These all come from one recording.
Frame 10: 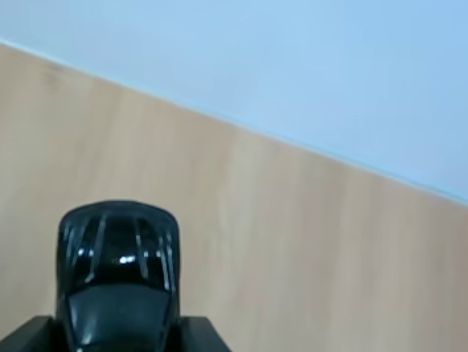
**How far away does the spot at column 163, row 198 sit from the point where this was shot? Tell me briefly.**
About 316 millimeters.

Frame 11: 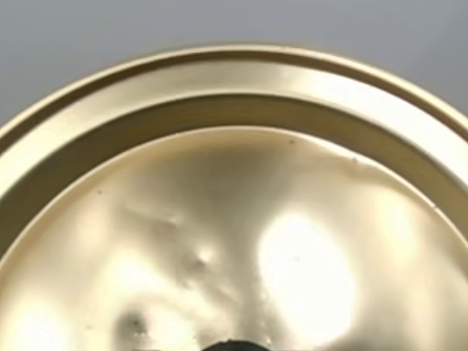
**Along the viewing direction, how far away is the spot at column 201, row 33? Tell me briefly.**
Depth: 347 millimeters.

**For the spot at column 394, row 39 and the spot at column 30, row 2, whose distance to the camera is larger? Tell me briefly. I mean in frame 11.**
That would be the spot at column 394, row 39.

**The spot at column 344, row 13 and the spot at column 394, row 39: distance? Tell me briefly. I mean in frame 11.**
Looks like 46 millimeters.

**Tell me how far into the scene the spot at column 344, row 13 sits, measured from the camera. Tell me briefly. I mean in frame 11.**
It's roughly 377 millimeters from the lens.

